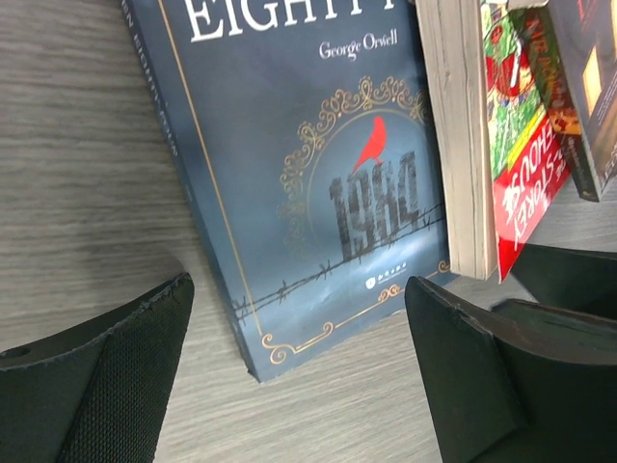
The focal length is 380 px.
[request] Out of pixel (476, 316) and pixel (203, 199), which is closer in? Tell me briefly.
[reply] Going with pixel (476, 316).
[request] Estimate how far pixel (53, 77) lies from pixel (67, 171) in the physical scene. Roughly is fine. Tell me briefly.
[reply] Looks like 28 mm.
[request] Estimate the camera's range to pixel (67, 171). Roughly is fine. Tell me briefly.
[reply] 120 mm from the camera.
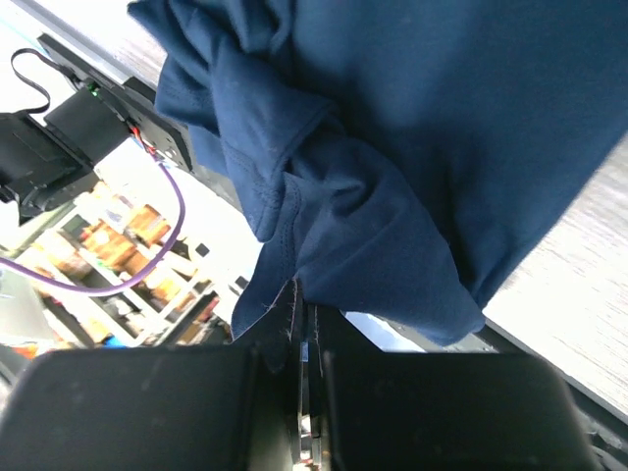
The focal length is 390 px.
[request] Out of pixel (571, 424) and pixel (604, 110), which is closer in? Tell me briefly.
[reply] Going with pixel (571, 424).
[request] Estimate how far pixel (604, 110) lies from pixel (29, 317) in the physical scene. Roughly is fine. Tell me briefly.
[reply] Looks like 995 mm.
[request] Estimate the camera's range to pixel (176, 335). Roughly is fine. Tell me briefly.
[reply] 3213 mm from the camera.
